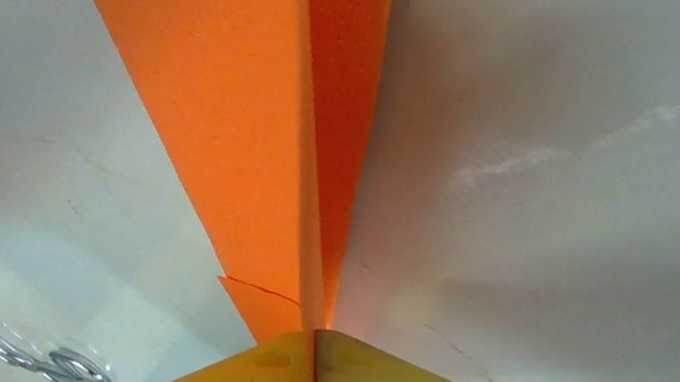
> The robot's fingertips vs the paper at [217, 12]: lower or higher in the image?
lower
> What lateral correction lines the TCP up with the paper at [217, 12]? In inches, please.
left by 0.7
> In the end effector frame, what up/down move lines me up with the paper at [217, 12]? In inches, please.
up by 2.2
